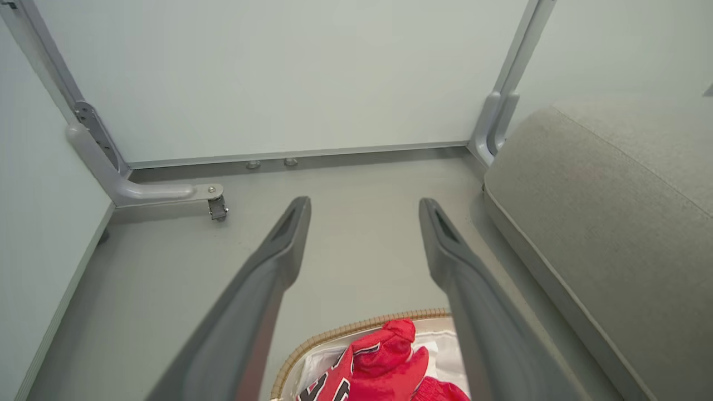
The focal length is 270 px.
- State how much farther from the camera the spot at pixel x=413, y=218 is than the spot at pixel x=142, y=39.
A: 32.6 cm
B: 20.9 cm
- B
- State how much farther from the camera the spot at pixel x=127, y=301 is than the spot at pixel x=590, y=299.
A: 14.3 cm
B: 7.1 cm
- B
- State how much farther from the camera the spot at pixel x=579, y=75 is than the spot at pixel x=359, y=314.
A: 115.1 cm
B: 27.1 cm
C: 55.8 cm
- B
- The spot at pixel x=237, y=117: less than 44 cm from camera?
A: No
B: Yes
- A
